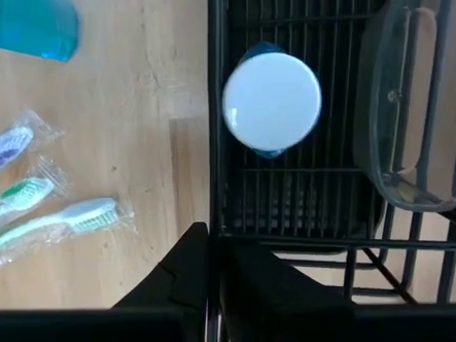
Estimate the sideways and vertical offset of the white-capped bottle from the gripper's line of sight. To point right at the white-capped bottle, I need to shift 10 mm right and 46 mm up.
distance from camera to the white-capped bottle? The white-capped bottle appears at a camera distance of 79 mm.
